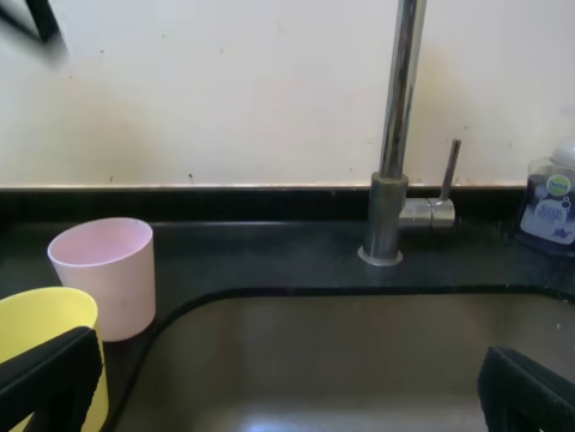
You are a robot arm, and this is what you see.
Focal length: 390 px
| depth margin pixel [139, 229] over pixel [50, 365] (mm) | 250 |
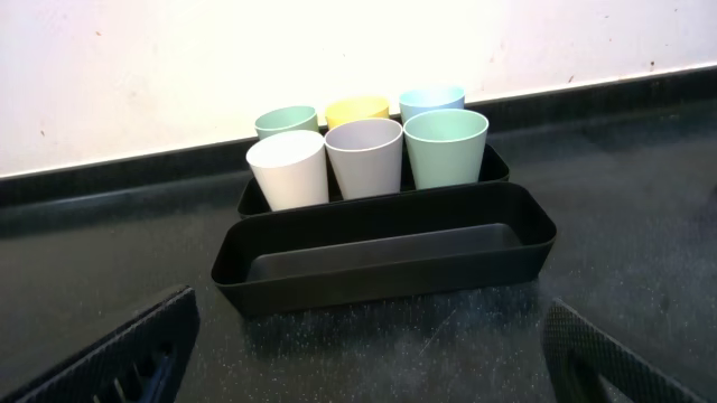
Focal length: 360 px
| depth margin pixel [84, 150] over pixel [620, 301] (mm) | 247 |
